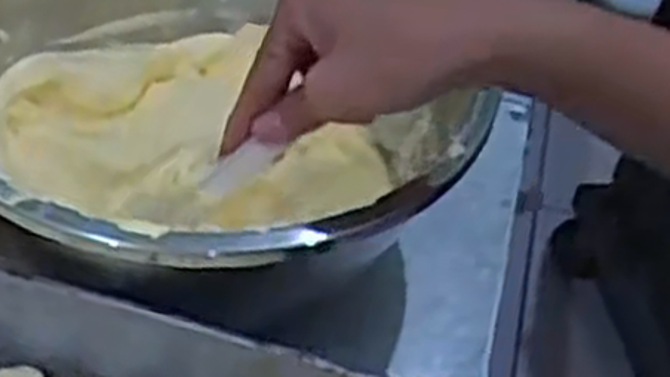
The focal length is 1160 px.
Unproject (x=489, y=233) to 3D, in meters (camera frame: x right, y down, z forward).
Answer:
(0.084, 0.025, 0.661)

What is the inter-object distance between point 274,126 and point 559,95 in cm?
12.3

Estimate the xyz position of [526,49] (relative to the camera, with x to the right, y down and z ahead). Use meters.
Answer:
(0.071, -0.052, 0.455)

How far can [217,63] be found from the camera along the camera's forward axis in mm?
688

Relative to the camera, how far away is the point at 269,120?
51.4 cm

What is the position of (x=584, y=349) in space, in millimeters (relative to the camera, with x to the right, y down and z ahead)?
(287, 188, 1410)

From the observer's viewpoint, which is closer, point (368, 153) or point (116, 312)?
point (116, 312)

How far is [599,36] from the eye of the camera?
452 millimetres

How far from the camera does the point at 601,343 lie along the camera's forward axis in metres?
1.430

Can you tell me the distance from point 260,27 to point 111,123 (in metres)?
0.104

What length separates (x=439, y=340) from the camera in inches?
24.09

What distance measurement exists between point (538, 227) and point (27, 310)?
1049 mm

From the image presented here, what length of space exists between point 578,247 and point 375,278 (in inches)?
36.83

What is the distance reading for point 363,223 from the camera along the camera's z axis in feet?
1.661

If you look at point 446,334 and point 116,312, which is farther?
point 446,334

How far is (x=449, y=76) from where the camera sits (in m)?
0.468

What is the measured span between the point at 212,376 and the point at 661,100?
21.5 cm

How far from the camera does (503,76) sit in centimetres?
46.4

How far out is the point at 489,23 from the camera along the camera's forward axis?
1.500 ft

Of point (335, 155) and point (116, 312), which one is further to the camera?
point (335, 155)
